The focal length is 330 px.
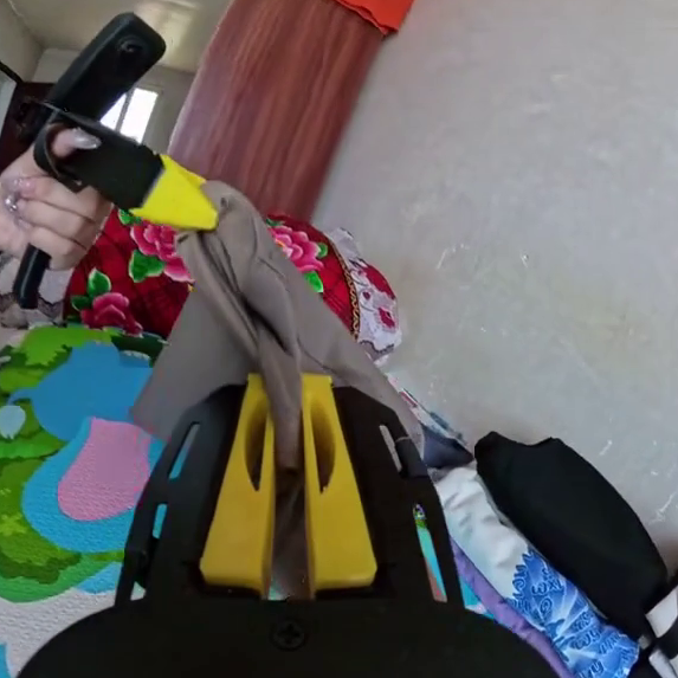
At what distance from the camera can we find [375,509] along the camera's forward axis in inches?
2.75

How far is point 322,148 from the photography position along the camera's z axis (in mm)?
1740

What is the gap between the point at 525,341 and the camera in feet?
3.021

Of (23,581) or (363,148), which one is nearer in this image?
(23,581)

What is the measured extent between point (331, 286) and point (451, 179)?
658 millimetres

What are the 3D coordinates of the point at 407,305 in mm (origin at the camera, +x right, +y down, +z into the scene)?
(265, -130, 1283)

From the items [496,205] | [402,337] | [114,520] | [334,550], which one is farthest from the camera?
[402,337]

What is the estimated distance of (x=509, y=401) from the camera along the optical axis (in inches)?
36.59

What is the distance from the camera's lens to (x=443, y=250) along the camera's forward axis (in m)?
1.198

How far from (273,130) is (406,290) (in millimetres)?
1112

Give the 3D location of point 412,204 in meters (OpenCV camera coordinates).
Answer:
(0.314, -0.562, 1.339)

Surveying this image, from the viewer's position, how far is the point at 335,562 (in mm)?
57

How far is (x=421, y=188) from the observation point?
131.1 cm

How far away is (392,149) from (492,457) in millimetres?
1434

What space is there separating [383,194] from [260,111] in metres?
0.778

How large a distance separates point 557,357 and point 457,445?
377 millimetres

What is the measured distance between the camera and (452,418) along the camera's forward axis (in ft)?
3.482

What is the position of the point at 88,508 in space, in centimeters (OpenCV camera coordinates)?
(-31.0, 20.6, 30.1)

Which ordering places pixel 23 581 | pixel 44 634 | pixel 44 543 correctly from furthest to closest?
pixel 44 543
pixel 23 581
pixel 44 634

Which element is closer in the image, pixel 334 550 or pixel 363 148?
pixel 334 550

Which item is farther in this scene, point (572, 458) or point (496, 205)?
point (496, 205)

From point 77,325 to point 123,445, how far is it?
40.9cm

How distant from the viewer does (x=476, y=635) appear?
0.041 metres
